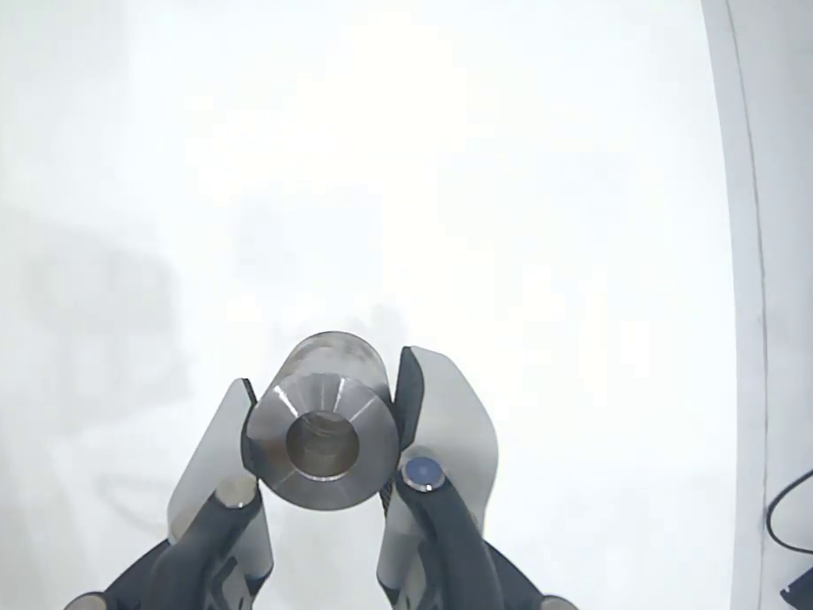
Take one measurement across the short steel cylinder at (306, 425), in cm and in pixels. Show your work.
Real size ≈ 3.4 cm
Edges: (245, 437), (390, 409)
Size in the image = √((390 - 245)² + (437 - 409)²) = 148 px
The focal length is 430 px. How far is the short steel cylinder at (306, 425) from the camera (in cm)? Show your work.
Depth = focal length · real size / size in the image = 430 · 3.4 / 148 = 9.9 cm
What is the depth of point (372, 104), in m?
0.178
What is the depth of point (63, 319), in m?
0.212
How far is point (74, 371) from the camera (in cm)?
21.6
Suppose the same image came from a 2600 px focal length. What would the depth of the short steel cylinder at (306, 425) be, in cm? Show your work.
Depth = focal length · real size / size in the image = 2600 · 3.4 / 148 = 59.7 cm
